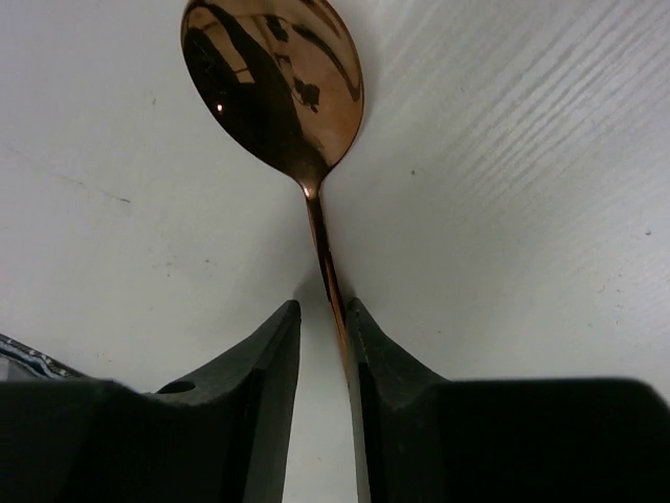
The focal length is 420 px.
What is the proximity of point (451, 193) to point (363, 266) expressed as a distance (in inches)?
1.54

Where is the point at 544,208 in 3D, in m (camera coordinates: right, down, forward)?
(0.064, -0.014, 0.127)

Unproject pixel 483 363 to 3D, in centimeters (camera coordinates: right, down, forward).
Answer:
(5.9, 4.4, 16.7)

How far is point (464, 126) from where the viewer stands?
0.115 meters

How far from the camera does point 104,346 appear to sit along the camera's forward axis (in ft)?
0.597

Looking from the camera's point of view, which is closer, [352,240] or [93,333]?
[352,240]

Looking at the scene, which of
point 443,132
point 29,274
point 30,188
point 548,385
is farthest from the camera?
point 29,274

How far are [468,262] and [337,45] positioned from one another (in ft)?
0.264

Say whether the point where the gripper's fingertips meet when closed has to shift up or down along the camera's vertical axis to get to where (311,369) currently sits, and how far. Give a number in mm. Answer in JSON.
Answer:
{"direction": "down", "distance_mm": 30}

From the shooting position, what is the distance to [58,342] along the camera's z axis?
0.598 feet

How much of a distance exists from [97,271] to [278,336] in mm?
92

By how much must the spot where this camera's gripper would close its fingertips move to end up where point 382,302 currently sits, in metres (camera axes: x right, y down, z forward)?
(0.022, -0.002, 0.005)

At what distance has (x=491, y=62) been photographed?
10.6 cm

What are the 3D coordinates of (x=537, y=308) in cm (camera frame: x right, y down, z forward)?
(7.3, 2.0, 14.9)

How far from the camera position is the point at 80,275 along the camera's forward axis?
15.9cm

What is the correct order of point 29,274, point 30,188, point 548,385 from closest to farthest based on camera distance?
1. point 548,385
2. point 30,188
3. point 29,274

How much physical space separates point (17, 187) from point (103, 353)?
8.2 cm

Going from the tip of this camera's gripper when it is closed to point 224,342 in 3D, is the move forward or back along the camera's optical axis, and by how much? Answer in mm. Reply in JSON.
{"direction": "forward", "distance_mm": 24}

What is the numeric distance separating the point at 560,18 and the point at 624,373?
13.7 cm

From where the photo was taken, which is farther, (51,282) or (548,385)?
(51,282)

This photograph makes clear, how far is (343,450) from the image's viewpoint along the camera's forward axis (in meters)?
0.212

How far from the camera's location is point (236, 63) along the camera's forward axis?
0.102 m

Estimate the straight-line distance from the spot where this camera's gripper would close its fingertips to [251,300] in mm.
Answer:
29

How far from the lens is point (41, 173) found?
135 millimetres

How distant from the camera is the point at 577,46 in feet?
0.334

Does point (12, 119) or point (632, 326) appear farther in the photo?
point (632, 326)
